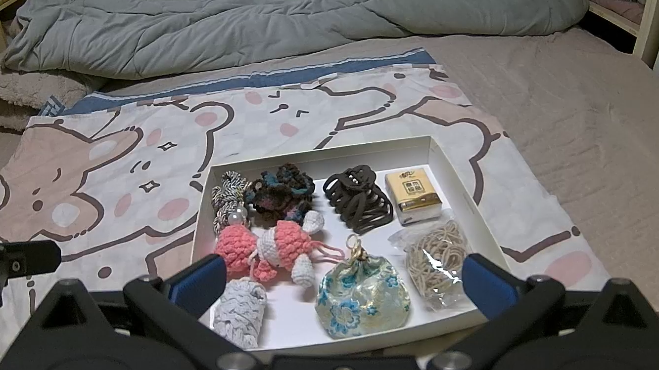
(1) Of the grey duvet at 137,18 and the white shallow box at 291,328, which sits deeper in the scene?
Solution: It's the grey duvet.
(2) How far is the pink crochet toy at 285,245 from where the picture was taken? No need to be exact.
Solution: That's 0.37 metres.
(3) open gripper how much for the dark scrunchie at 354,194? No need to be exact.
Solution: I'd estimate 0.06 metres.
(4) Please compute the straight-line distance between the pink crochet toy at 285,245 and the white shallow box at 291,328. No need to be exact.
Solution: About 0.09 metres apart.
(5) how far apart the grey duvet at 137,18 and the small yellow box at 414,196
No need to be exact.
Solution: 0.86 metres
